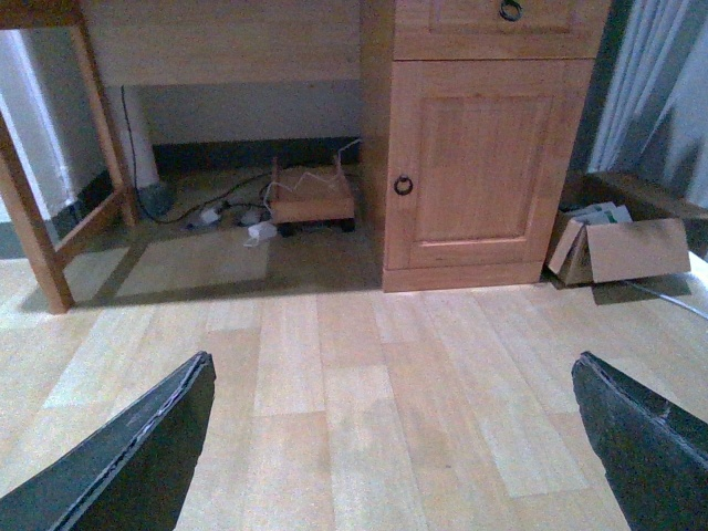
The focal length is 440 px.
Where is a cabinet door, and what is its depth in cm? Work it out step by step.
Location: (476, 165)
Endpoints: (489, 61), (489, 263)
Span in pixels = 263 - 61 = 202 px
Real span ≈ 45.9 cm
Depth = focal length × real span / span in pixels = 440 × 45.9 / 202 = 100.0 cm
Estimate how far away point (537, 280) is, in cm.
111.2
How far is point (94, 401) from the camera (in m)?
0.798
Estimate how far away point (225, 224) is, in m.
1.438
